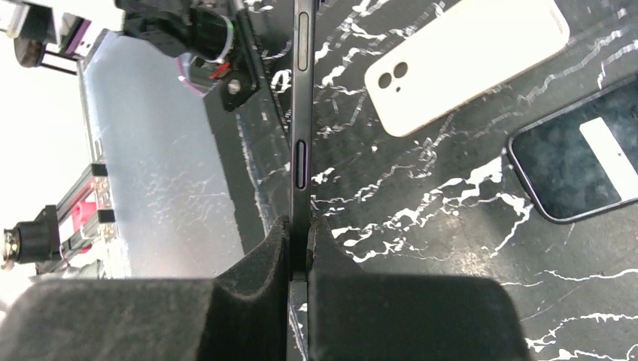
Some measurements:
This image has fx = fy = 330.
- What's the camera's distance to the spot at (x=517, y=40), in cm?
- The camera is 25.1 centimeters from the spot at (x=517, y=40).
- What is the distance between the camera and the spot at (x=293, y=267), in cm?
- Somewhere near 10.7 centimeters.
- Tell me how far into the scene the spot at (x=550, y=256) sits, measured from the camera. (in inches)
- Approximately 9.3 inches.
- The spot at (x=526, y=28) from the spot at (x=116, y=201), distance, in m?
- ~0.752 meters
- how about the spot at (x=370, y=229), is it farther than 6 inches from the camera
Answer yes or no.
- Yes
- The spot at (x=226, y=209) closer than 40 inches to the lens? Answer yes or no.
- Yes
